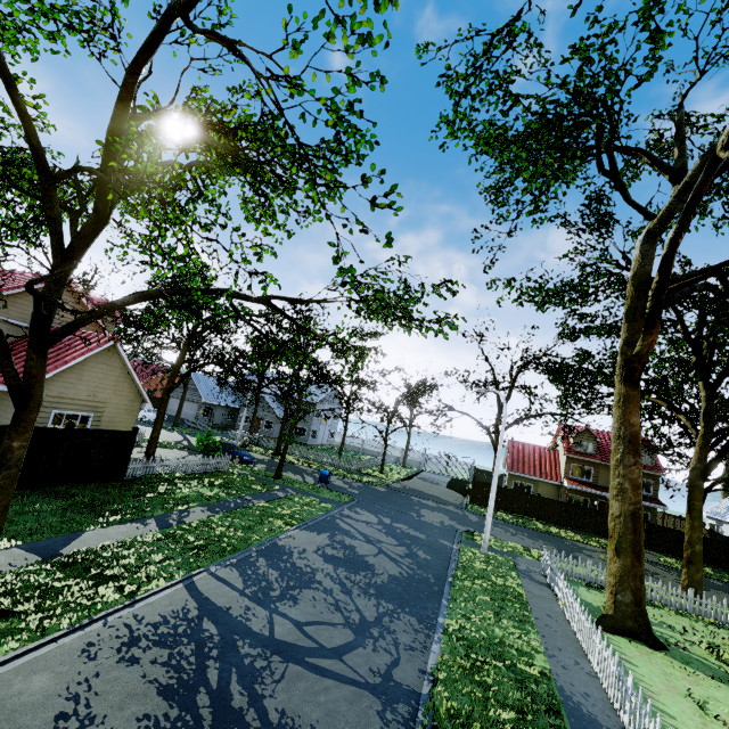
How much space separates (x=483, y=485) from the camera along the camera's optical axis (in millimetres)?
34219

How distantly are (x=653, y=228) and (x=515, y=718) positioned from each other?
59.6ft

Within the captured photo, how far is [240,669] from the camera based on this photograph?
7312 mm

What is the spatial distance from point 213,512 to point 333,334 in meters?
11.3

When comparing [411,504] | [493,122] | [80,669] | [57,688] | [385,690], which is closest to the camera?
[57,688]

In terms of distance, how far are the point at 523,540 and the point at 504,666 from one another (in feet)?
54.6

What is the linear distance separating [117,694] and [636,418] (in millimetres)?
17173

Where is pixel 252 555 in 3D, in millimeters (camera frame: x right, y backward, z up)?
(-3932, -12773, -6686)

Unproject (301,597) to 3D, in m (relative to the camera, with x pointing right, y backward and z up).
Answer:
(-1.84, -10.59, -6.77)

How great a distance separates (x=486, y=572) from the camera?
1605 cm

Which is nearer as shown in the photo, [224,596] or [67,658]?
[67,658]

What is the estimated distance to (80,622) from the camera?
761 centimetres

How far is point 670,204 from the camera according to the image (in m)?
15.5

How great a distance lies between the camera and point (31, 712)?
218 inches

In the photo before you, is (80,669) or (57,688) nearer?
(57,688)

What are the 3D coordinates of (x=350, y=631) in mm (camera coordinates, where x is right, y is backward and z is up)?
(-369, -9438, -6916)

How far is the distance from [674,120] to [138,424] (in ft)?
161

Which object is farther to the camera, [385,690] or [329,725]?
[385,690]

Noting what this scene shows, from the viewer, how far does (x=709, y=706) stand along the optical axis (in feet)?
30.1

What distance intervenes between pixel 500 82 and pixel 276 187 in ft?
45.8

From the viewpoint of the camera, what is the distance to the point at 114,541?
11.2 meters

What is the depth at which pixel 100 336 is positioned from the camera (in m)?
19.6

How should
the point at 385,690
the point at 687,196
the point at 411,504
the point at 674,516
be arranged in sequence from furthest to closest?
the point at 674,516
the point at 411,504
the point at 687,196
the point at 385,690
